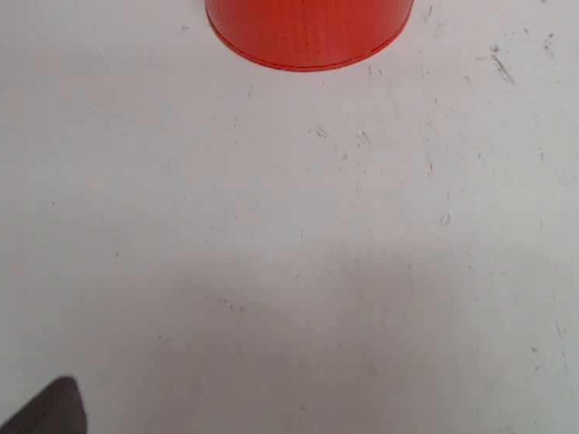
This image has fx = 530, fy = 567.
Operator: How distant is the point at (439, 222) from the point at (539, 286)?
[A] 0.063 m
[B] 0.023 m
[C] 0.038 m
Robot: [C]
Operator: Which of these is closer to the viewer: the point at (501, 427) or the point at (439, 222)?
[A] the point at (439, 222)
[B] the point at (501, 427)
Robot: [B]
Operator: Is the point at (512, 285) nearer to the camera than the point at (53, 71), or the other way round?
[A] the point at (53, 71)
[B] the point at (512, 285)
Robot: [B]
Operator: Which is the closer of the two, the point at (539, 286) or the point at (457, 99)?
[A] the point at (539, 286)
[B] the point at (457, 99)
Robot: [A]
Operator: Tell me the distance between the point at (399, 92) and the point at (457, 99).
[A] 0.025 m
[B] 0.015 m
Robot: [A]
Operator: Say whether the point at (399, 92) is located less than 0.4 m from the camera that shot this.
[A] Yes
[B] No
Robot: [A]
